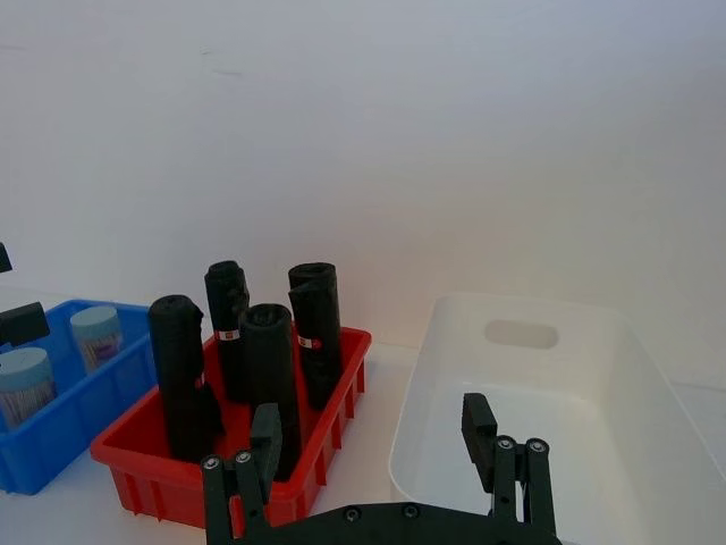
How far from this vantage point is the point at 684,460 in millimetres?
305

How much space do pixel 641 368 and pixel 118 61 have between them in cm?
69.5

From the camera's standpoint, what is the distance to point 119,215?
2.206 feet

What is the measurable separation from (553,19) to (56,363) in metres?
0.699

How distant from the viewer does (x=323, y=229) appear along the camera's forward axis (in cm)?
58.8

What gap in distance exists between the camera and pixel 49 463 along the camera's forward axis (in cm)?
40.0

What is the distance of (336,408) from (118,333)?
1.019ft

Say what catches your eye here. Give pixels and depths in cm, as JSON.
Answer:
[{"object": "blue box", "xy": [79, 414], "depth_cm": 42.6}]

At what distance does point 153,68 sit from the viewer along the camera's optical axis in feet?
1.867

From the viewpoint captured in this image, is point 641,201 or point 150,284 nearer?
point 641,201

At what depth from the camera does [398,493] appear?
26.2 cm

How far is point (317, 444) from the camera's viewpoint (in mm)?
352

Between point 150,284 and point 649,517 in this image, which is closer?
point 649,517

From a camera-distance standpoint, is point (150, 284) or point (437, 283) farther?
point (150, 284)

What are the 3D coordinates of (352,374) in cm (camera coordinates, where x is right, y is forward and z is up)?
(-0.9, 44.7, -10.1)

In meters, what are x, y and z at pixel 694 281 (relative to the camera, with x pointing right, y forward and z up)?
(0.362, 0.481, -0.009)

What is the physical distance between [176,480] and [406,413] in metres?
0.176

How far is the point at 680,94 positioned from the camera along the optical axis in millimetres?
423
